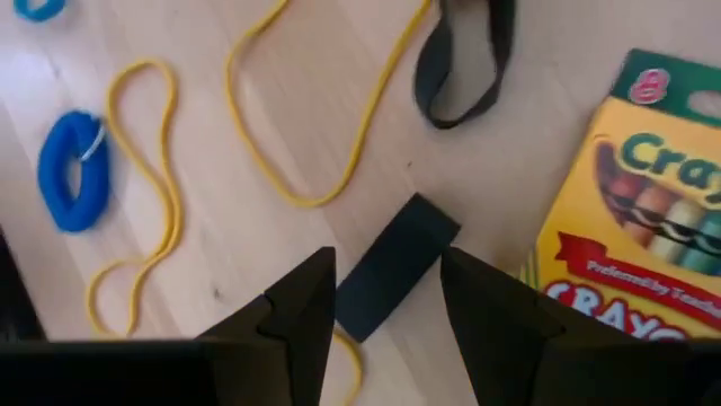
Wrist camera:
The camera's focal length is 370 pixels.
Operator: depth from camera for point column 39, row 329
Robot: 208 mm
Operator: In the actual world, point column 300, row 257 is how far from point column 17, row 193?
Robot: 183 mm
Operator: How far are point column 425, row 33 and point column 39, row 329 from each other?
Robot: 257 mm
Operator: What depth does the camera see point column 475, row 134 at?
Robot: 126 mm
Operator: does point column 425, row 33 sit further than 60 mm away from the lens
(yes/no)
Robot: yes
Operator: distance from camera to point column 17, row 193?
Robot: 208 mm
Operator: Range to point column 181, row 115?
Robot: 166 mm
